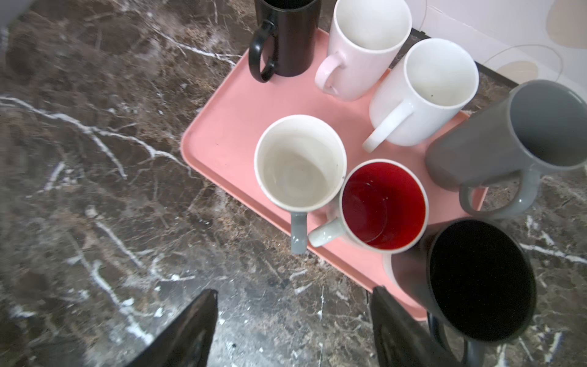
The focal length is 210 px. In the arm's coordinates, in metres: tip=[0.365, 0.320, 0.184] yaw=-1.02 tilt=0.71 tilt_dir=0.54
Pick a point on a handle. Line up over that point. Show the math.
Handle: at (402, 111)
Spot straight below the gripper: (290, 258)
Gap right in the picture ~ 0.120 m
Gap up in the picture ~ 0.145 m
Picture right, in the arm's axes = (cos(yaw), sin(yaw)) = (cos(-1.02), sin(-1.02)) = (0.523, -0.852)
Picture up, in the arm's axes = (-sin(yaw), cos(yaw)) = (0.852, 0.523)
Move = gap right * picture right + gap up * picture up = 0.120 * (0.523, -0.852) + 0.145 * (0.852, 0.523) = (0.186, -0.026) m
Target = tip + move = (0.365, 0.320) + (0.186, -0.026) = (0.551, 0.294) m
Length of the move = sqrt(0.186**2 + (-0.026)**2) = 0.188 m
Lined up already (within 0.02 m)? 0.188 >= 0.02, so no
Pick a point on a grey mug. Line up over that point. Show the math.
Grey mug: at (469, 152)
Spot straight below the gripper: (290, 258)
Gap right in the picture ~ 0.191 m
Gap up in the picture ~ 0.105 m
Picture right, in the arm's axes = (cos(yaw), sin(yaw)) = (cos(-1.02), sin(-1.02)) = (0.523, -0.852)
Picture up, in the arm's axes = (-sin(yaw), cos(yaw)) = (0.852, 0.523)
Move = gap right * picture right + gap up * picture up = 0.191 * (0.523, -0.852) + 0.105 * (0.852, 0.523) = (0.189, -0.108) m
Target = tip + move = (0.365, 0.320) + (0.189, -0.108) = (0.554, 0.212) m
Length of the move = sqrt(0.189**2 + (-0.108)**2) = 0.218 m
Lined up already (within 0.02 m)? 0.218 >= 0.02, so no
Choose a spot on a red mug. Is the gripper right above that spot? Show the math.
Red mug: at (378, 209)
Spot straight below the gripper: (290, 258)
Gap right in the picture ~ 0.114 m
Gap up in the picture ~ 0.056 m
Picture right, in the arm's axes = (cos(yaw), sin(yaw)) = (cos(-1.02), sin(-1.02)) = (0.523, -0.852)
Picture up, in the arm's axes = (-sin(yaw), cos(yaw)) = (0.852, 0.523)
Move = gap right * picture right + gap up * picture up = 0.114 * (0.523, -0.852) + 0.056 * (0.852, 0.523) = (0.107, -0.068) m
Target = tip + move = (0.365, 0.320) + (0.107, -0.068) = (0.472, 0.252) m
Length of the move = sqrt(0.107**2 + (-0.068)**2) = 0.127 m
Lined up (within 0.02 m)? 0.127 >= 0.02, so no
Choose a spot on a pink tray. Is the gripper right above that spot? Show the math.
Pink tray: at (247, 105)
Spot straight below the gripper: (290, 258)
Gap right in the picture ~ -0.060 m
Gap up in the picture ~ 0.199 m
Picture right, in the arm's axes = (cos(yaw), sin(yaw)) = (cos(-1.02), sin(-1.02)) = (0.523, -0.852)
Picture up, in the arm's axes = (-sin(yaw), cos(yaw)) = (0.852, 0.523)
Move = gap right * picture right + gap up * picture up = -0.060 * (0.523, -0.852) + 0.199 * (0.852, 0.523) = (0.138, 0.155) m
Target = tip + move = (0.365, 0.320) + (0.138, 0.155) = (0.503, 0.475) m
Length of the move = sqrt(0.138**2 + 0.155**2) = 0.208 m
Lined up (within 0.02 m)? 0.208 >= 0.02, so no
